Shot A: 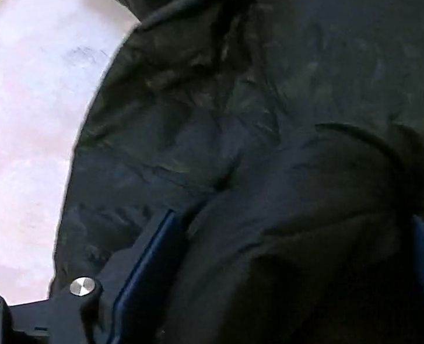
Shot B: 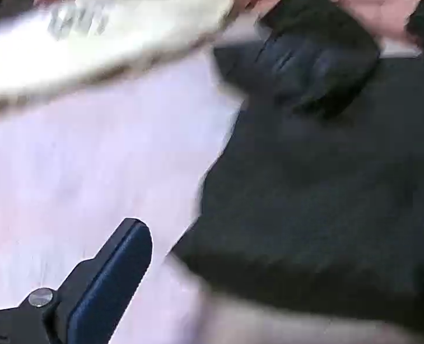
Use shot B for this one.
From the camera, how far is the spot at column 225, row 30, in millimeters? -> 597
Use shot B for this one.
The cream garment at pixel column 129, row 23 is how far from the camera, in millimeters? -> 477
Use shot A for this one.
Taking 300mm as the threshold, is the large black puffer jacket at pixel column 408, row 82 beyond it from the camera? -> Nope
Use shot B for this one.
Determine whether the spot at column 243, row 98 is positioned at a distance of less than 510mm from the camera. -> Yep
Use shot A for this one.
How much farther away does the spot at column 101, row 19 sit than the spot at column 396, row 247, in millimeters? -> 134
